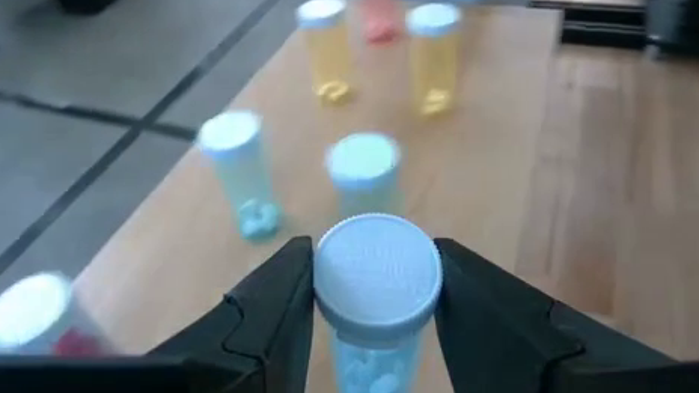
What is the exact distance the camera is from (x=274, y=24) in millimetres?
2541

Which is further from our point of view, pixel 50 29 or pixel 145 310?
pixel 50 29

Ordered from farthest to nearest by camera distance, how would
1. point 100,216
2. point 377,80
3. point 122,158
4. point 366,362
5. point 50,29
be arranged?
point 50,29 > point 122,158 > point 100,216 > point 377,80 > point 366,362

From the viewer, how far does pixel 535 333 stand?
0.067 metres

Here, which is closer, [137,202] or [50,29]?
[137,202]

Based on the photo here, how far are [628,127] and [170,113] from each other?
6.319 ft

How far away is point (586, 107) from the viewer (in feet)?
1.669

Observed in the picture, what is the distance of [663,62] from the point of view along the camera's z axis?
548 millimetres

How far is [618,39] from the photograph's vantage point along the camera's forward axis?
57.3 cm

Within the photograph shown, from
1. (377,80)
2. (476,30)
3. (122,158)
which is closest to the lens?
(377,80)

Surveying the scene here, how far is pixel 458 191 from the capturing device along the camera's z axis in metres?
0.247

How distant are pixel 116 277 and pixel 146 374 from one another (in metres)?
0.223

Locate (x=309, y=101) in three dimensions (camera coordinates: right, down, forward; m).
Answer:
(-0.026, -0.062, 0.315)

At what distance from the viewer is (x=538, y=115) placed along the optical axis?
28.2cm

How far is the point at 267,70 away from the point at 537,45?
189 mm

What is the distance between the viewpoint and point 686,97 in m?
0.503

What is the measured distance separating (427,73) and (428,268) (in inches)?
7.86

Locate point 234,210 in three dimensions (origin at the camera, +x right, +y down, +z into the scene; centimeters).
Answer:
(-5.5, 0.6, 23.2)

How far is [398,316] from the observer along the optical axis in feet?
0.296

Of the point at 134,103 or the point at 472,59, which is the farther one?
the point at 134,103

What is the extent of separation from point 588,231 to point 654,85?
232mm

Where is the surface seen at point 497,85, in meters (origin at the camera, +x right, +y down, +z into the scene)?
(0.093, -0.070, 0.306)

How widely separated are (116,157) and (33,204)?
33.5 cm
